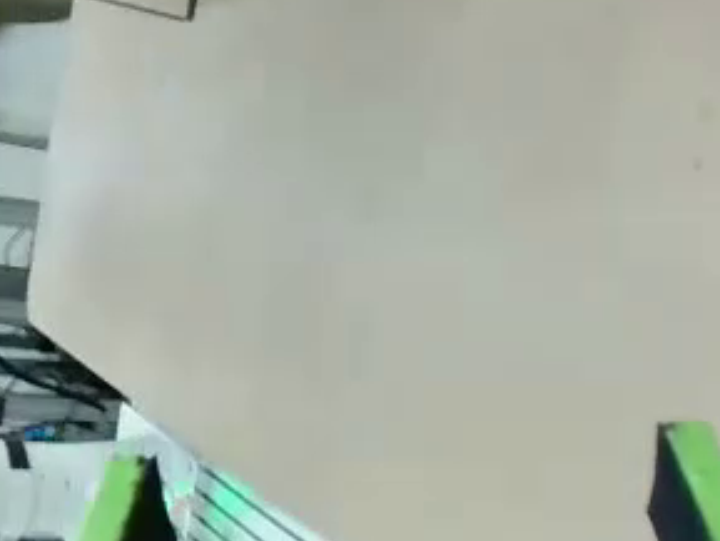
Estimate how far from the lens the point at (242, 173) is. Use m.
0.710
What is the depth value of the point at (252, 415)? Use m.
0.669
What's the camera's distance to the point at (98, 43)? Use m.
1.003
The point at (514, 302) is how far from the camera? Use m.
0.471
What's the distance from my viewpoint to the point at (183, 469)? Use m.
1.027
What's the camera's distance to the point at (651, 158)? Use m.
0.406
